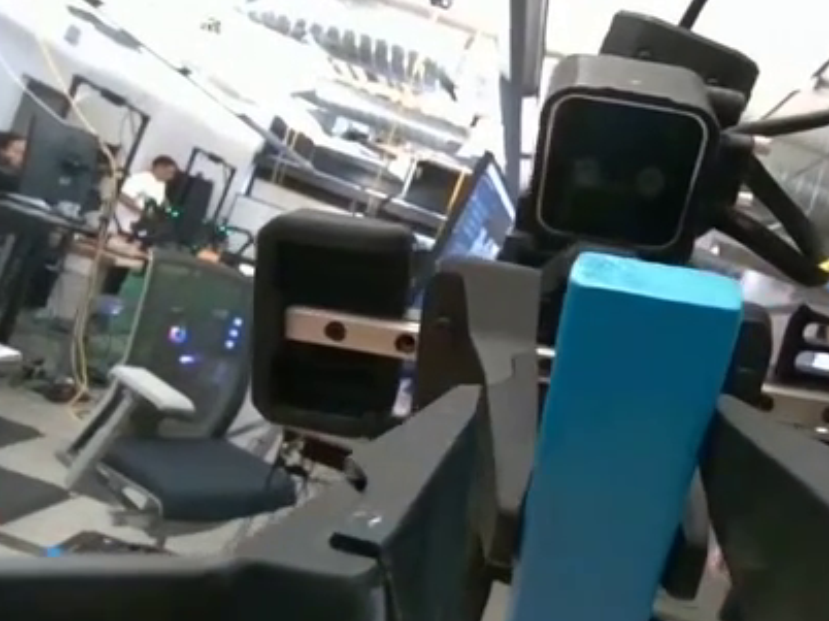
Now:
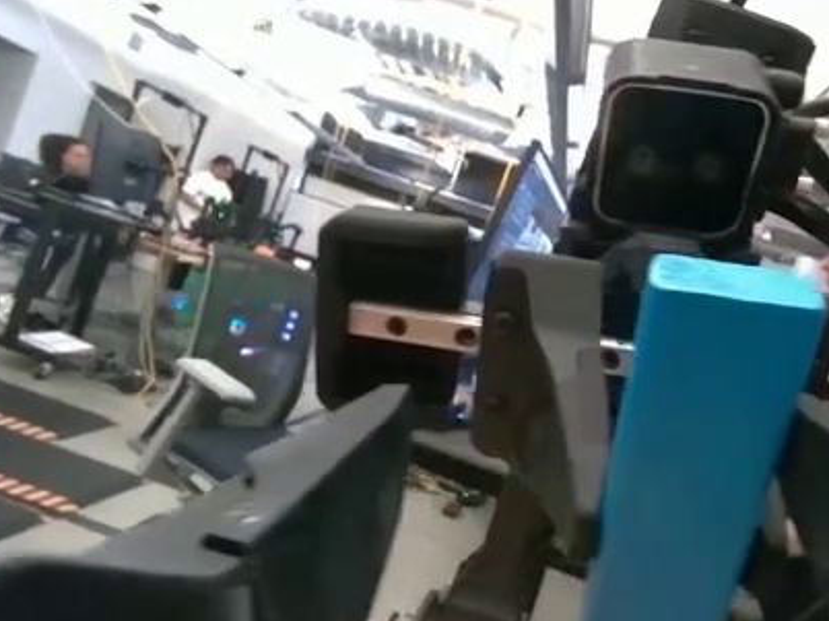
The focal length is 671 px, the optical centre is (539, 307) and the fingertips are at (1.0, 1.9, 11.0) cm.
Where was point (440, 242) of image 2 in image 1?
[382, 247]
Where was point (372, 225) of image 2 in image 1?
[312, 228]
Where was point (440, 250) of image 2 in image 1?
[382, 255]
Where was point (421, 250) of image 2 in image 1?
[363, 254]
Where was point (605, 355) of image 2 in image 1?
[541, 363]
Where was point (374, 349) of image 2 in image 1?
[312, 355]
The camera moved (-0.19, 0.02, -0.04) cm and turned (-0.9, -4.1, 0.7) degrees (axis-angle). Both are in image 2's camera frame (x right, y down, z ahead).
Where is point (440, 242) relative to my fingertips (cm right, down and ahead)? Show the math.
In image 1: (382, 247)
Lens distortion: small
With the camera's turn undone = (382, 247) rotated by (0.9, 4.1, -0.7) degrees = (431, 239)
Shift in x = 431 − 440 = -9 px, too small to triangulate
Depth ≈ 18.4 cm
Right of the camera = (x − centre x) × depth / focal length = (440 − 539) × 18.4 / 671 = -2.7 cm
Down from the camera = (y − centre y) × depth / focal length = (242 − 307) × 18.4 / 671 = -1.8 cm
Offset = (right, down, depth) − fingertips = (-2.7, -1.8, 18.4) − (1.0, 1.9, 11.0) = (-3.7, -3.7, 7.4) cm
Is that point where the fingertips would close? no
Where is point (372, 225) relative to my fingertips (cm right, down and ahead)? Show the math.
In image 1: (312, 228)
Lens distortion: small
With the camera's turn undone = (312, 228) rotated by (0.9, 4.1, -0.7) degrees = (363, 222)
Shift in x = 363 − 372 = -9 px, too small to triangulate
Depth ≈ 18.1 cm
Right of the camera = (x − centre x) × depth / focal length = (372 − 539) × 18.1 / 671 = -4.5 cm
Down from the camera = (y − centre y) × depth / focal length = (225 − 307) × 18.1 / 671 = -2.2 cm
Offset = (right, down, depth) − fingertips = (-4.5, -2.2, 18.1) − (1.0, 1.9, 11.0) = (-5.5, -4.1, 7.1) cm
Is that point where the fingertips would close? no
